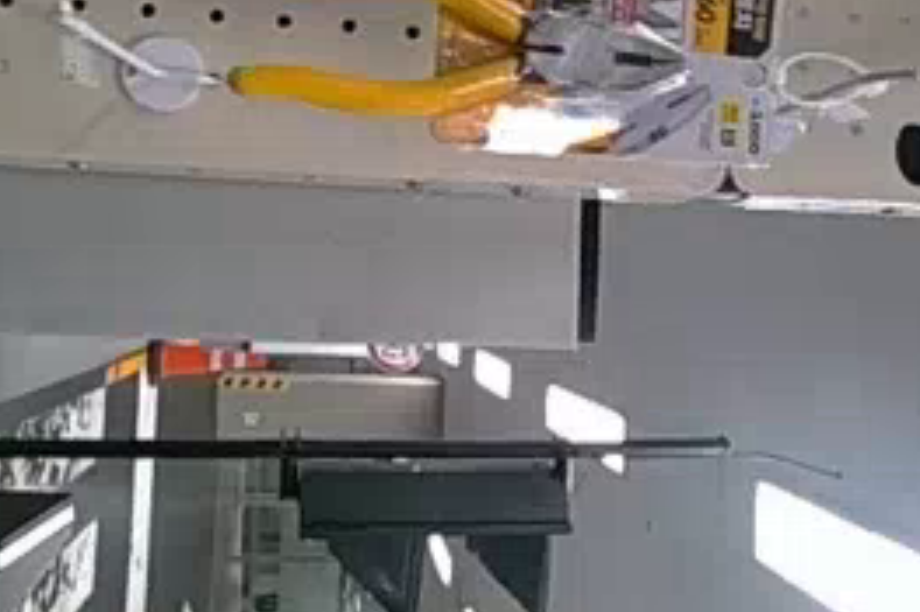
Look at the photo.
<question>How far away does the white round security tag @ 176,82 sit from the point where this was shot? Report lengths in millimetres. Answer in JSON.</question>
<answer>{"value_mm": 325}</answer>
